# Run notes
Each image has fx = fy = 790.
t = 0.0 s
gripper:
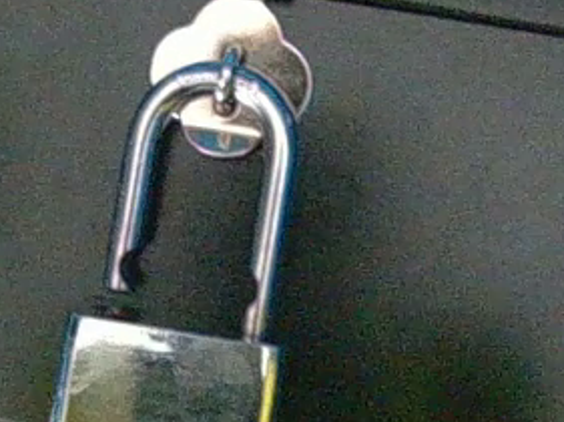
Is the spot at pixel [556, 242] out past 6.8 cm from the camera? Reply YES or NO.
YES
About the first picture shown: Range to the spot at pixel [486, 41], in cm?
~11 cm
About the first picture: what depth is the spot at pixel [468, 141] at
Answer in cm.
~11 cm
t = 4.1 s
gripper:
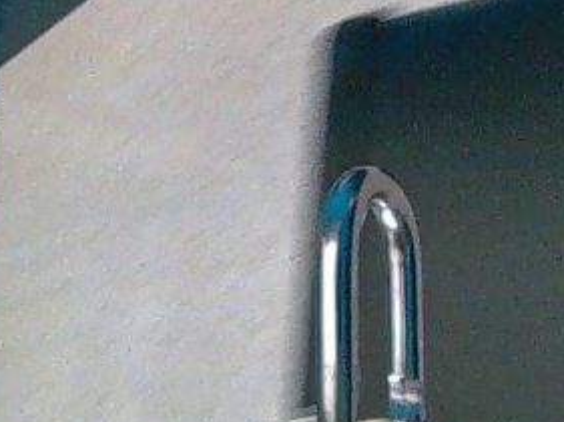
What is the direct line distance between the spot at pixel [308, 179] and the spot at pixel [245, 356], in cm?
~12 cm
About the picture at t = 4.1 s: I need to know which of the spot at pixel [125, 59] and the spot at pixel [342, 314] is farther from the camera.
the spot at pixel [125, 59]
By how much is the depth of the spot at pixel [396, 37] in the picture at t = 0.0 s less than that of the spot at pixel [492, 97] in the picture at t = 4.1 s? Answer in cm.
8 cm
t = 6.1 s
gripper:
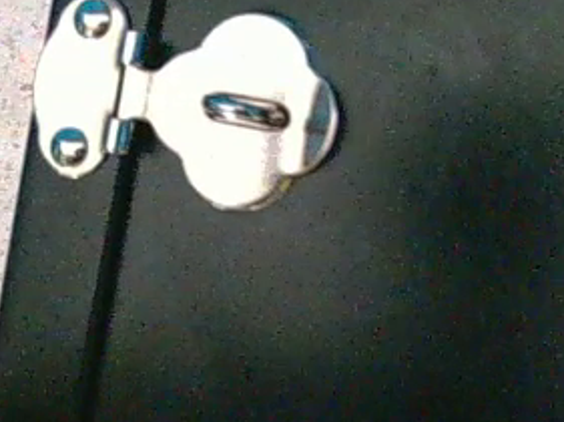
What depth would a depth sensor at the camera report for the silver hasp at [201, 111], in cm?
~10 cm
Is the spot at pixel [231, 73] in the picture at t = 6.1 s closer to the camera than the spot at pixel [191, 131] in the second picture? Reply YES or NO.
YES
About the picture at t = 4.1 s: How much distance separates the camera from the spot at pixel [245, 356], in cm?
~49 cm
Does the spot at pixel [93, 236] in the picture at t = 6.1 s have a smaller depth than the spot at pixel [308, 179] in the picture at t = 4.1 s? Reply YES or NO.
YES
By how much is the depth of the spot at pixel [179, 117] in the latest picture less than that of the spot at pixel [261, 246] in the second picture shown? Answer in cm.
40 cm
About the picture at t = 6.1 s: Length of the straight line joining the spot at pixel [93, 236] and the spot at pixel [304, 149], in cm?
~3 cm
